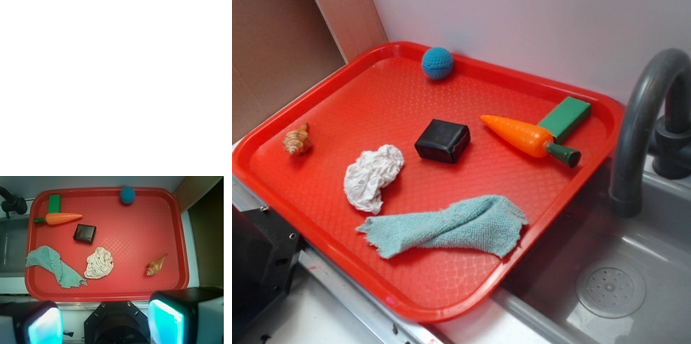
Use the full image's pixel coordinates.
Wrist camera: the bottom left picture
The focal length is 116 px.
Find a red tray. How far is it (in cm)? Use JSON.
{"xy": [140, 291], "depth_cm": 28.5}
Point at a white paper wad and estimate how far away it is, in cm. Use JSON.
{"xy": [99, 263], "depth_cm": 26.9}
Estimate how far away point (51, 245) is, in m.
0.297
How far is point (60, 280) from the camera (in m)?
0.276
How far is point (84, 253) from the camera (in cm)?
29.6
